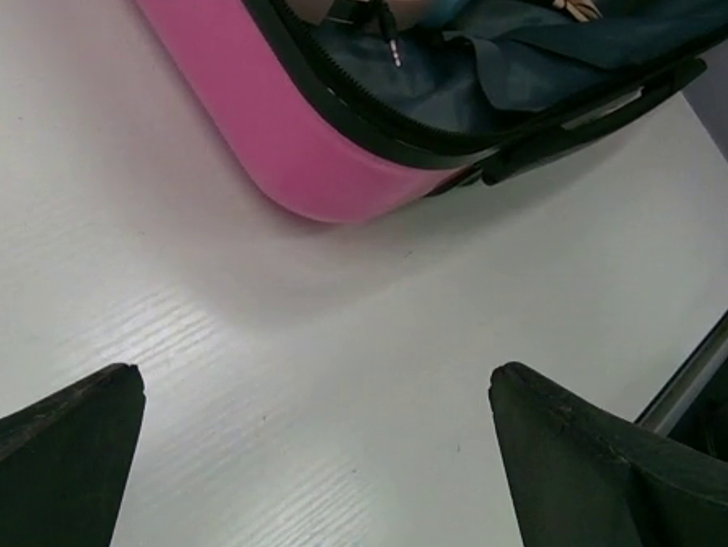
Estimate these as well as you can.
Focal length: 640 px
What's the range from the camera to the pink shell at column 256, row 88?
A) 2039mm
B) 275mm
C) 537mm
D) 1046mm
B
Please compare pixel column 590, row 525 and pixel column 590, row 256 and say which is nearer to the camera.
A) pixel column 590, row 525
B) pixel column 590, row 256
A
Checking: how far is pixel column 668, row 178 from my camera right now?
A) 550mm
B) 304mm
A
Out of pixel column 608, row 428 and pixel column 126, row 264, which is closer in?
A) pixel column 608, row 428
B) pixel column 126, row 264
A
